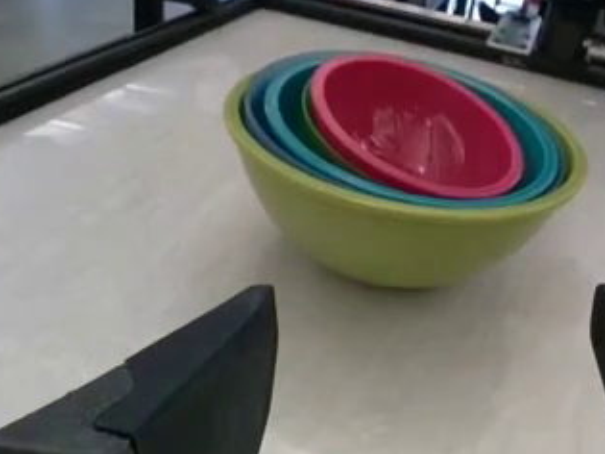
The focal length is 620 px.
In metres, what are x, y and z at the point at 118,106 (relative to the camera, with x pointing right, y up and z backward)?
(-0.142, 0.094, -0.502)

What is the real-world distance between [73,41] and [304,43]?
248.4cm

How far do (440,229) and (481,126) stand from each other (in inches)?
4.50

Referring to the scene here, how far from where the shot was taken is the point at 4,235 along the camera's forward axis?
35.5cm

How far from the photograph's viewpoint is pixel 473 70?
2.202ft

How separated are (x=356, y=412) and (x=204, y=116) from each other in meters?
0.304

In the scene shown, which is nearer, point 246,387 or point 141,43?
point 246,387

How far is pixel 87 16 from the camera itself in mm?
3160

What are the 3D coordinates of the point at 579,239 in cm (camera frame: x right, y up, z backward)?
(18.7, -0.9, -40.2)

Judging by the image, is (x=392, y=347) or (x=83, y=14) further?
(x=83, y=14)

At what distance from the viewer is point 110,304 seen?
1.036 ft

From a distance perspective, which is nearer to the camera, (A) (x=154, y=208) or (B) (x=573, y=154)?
(B) (x=573, y=154)

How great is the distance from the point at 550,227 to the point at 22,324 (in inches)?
12.64

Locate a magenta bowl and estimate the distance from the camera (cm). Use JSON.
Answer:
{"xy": [408, 126], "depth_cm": 35.9}

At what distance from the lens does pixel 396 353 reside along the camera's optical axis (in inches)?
11.93

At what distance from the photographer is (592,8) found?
0.631m

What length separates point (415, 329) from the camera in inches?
12.48

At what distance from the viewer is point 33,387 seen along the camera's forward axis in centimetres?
27.2
